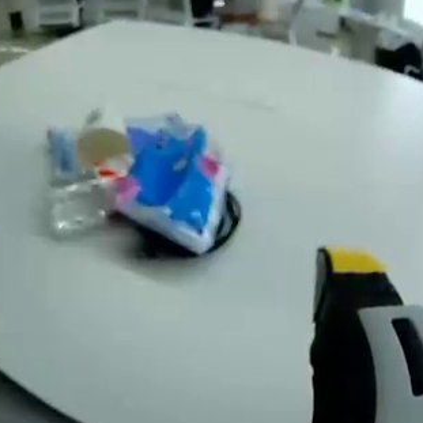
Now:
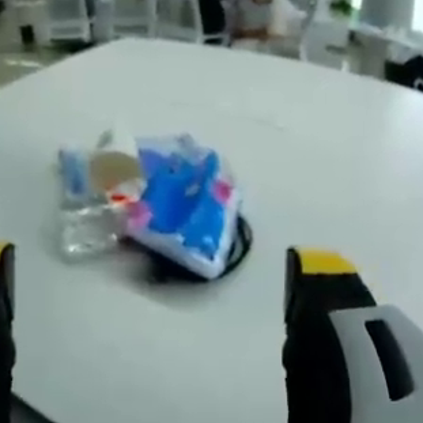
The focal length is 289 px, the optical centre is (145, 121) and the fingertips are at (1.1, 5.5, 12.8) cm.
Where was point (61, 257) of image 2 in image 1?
[51, 234]
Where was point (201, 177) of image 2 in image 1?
[189, 152]
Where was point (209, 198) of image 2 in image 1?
[196, 173]
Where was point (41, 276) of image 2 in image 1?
[30, 254]
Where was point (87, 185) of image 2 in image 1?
[76, 162]
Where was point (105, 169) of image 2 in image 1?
[93, 145]
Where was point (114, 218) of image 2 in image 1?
[103, 193]
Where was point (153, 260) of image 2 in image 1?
[142, 235]
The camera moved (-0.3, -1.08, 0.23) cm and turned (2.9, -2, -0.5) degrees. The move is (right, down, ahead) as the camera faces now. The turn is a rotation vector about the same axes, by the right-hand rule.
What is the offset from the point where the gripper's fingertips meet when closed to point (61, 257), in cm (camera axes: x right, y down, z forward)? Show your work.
In image 1: (51, 234)
Lens distortion: too large to triangulate
Estimated depth ≈ 28.4 cm
Right of the camera ≈ -9.2 cm
Down from the camera ≈ 15.0 cm
Offset = (right, down, depth) − fingertips = (-9.2, 15.0, 28.4) − (1.1, 5.5, 12.8) = (-10.3, 9.5, 15.6) cm
Between the fingers? no
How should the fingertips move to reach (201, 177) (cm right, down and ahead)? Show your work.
In image 1: (189, 152)
Lens distortion: small
Without the rotation = (189, 152) rotated by (-2.9, 2, 0.5) degrees = (199, 168)
Parallax in y = 168 − 177 = -9 px, too small to triangulate
Estimated depth ≈ 30.9 cm
Right of the camera ≈ 6.2 cm
Down from the camera ≈ 6.1 cm
Offset = (right, down, depth) − fingertips = (6.2, 6.1, 30.9) − (1.1, 5.5, 12.8) = (5.1, 0.6, 18.1) cm
Between the fingers? no
